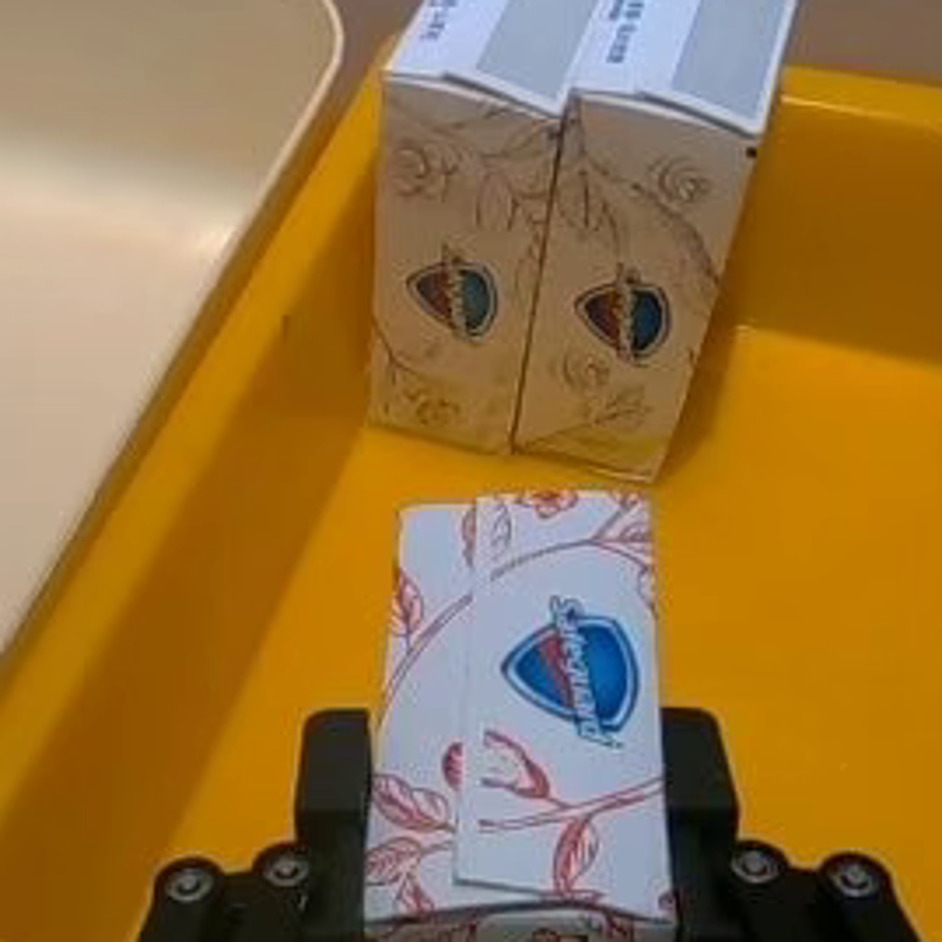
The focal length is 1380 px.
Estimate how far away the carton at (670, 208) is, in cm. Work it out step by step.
Actual size: about 3.4 cm
Endpoints: (558, 178), (733, 226)
Size in pixels = sqrt((733 - 558)^2 + (226 - 178)^2) = 181 px
Depth = focal length * actual size / size in pixels = 1380 * 3.4 / 181 = 25.9 cm
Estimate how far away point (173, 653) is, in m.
0.238
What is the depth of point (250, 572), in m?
0.270
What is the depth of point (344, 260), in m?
0.287
